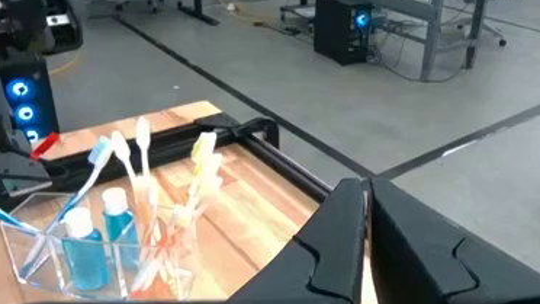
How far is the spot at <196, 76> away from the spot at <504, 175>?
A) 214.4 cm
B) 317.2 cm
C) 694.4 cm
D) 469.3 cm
A
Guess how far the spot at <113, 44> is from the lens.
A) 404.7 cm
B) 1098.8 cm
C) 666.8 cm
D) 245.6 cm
A
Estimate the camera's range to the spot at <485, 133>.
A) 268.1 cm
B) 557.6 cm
A
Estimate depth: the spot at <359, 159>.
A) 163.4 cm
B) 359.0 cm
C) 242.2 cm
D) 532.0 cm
C
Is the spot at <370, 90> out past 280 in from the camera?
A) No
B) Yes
A
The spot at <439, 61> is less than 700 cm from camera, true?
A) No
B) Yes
B
